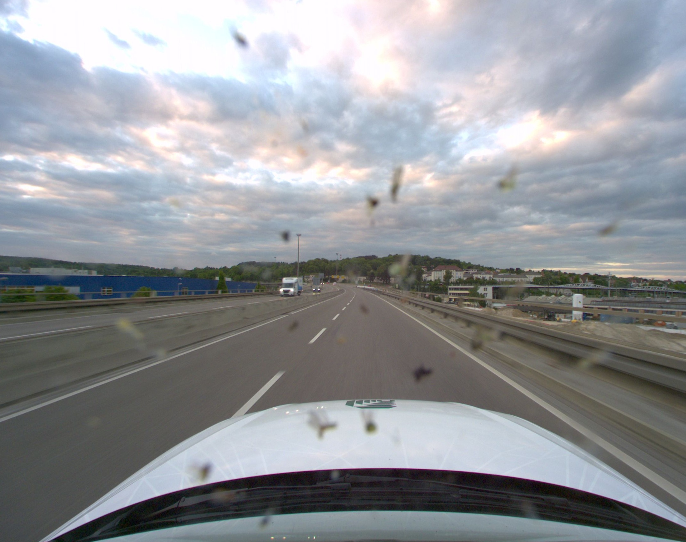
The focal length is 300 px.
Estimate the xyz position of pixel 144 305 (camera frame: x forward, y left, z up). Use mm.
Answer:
(21527, 13311, -2385)

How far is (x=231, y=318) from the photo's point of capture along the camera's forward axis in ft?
42.1

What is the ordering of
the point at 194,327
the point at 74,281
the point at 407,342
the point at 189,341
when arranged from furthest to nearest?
the point at 74,281, the point at 194,327, the point at 189,341, the point at 407,342

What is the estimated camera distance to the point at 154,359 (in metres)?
6.93

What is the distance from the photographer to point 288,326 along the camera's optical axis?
40.2 ft

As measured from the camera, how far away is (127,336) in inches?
293

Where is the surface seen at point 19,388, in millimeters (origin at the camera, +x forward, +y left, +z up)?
(4772, 4747, -1731)

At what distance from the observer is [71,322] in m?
13.7

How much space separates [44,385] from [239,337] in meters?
4.92

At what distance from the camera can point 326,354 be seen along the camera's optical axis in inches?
268

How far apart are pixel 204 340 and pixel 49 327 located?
7.12 m

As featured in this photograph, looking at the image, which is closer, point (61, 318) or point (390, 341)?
point (390, 341)

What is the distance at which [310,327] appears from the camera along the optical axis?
11871mm

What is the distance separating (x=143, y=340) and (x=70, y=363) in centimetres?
192

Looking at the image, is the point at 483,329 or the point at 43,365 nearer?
the point at 43,365

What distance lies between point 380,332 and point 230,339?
468cm

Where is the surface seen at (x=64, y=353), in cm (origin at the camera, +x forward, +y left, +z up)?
(591, 508, -152)

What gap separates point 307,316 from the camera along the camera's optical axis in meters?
16.2

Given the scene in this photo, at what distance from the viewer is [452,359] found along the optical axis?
6.04m

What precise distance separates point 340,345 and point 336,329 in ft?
9.88

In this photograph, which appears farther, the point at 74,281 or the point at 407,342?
the point at 74,281

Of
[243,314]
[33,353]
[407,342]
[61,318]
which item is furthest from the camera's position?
[61,318]

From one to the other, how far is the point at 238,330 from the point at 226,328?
0.45 m
